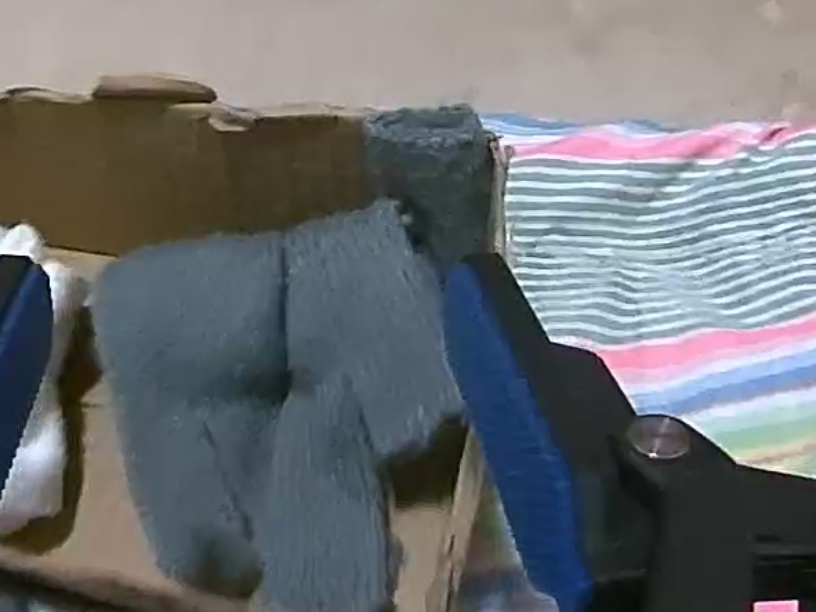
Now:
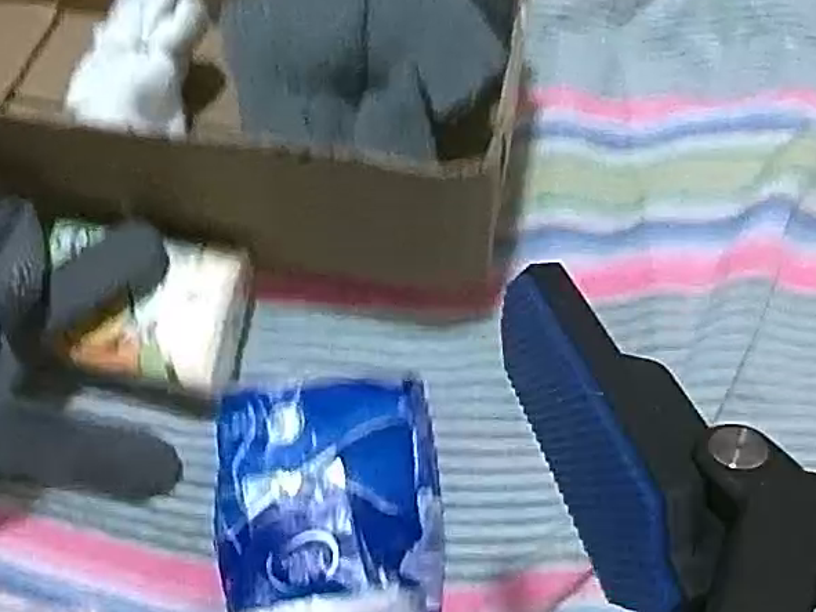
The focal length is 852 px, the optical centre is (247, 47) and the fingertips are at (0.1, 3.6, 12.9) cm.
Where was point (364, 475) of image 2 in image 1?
out of view
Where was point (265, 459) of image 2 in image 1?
out of view
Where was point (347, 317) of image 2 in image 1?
out of view
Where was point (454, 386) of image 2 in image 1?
out of view
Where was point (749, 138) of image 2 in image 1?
[797, 395]
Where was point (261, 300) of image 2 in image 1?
out of view
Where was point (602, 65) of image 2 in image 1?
[607, 288]
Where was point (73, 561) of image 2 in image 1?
out of view
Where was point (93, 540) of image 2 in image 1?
out of view
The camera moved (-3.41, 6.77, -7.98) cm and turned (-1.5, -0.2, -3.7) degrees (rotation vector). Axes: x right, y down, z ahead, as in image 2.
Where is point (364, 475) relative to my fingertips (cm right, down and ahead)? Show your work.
Same point in image 1: out of view, so can't triangulate
Estimated depth ~ 19.7 cm
Right of the camera ~ 3.0 cm
Down from the camera ~ 10.9 cm
Offset = (right, down, depth) - fingertips = (3.0, 10.9, 19.7) - (0.1, 3.6, 12.9) = (2.9, 7.3, 6.8) cm
Between the fingers? no
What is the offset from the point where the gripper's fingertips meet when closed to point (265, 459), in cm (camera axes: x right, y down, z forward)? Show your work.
Same point in image 1: out of view, so can't triangulate
Estimated depth ~ 20.9 cm
Right of the camera ~ 0.5 cm
Down from the camera ~ 11.0 cm
Offset = (right, down, depth) - fingertips = (0.5, 11.0, 20.9) - (0.1, 3.6, 12.9) = (0.4, 7.4, 8.0) cm
Between the fingers? no
